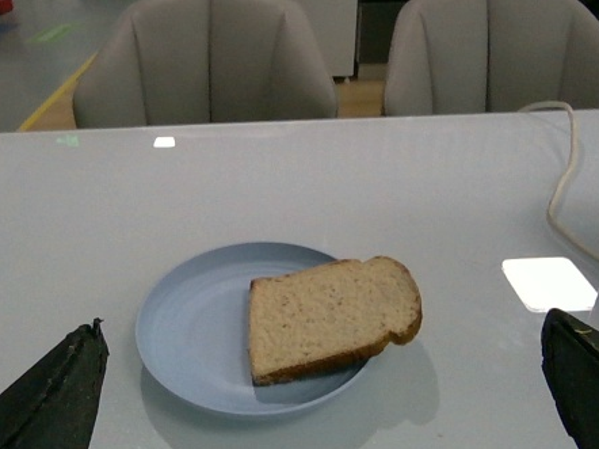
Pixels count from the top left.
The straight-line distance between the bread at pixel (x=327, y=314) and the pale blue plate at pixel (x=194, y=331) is 4 inches.
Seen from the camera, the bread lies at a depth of 17 inches.
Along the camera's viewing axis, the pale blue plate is 18 inches out.
